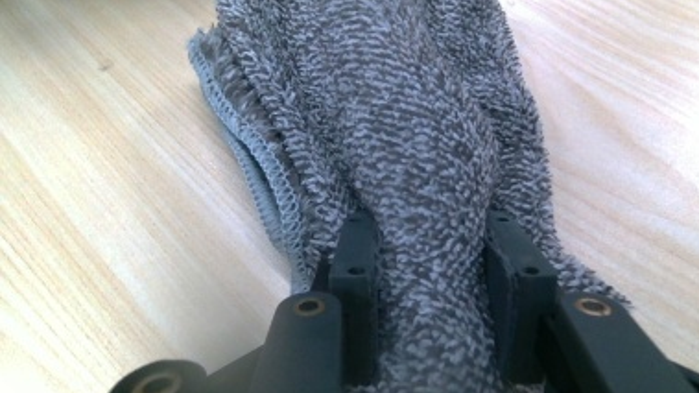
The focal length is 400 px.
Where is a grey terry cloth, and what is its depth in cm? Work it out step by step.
Position in the image: (367, 95)
Opposite edges: (282, 251), (540, 146)
Apparent size = √((540 - 282)² + (251 - 146)²) = 279 px
Physical size ≈ 7.5 cm
Depth = focal length · physical size / apparent size = 400 · 7.5 / 279 = 10.8 cm
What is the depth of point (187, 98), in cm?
14.7
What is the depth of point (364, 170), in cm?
9.5
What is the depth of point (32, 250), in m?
0.124
